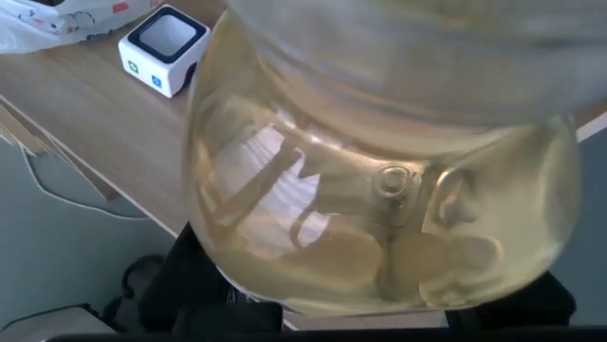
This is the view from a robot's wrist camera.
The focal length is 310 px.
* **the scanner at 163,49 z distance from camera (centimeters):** 45.2
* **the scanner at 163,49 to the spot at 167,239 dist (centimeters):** 75.3
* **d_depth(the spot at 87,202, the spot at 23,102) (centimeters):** 62.3
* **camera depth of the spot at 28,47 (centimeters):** 44.0
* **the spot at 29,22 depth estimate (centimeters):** 42.3
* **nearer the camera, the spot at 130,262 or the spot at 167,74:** spot at 167,74
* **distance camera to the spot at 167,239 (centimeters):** 103.2
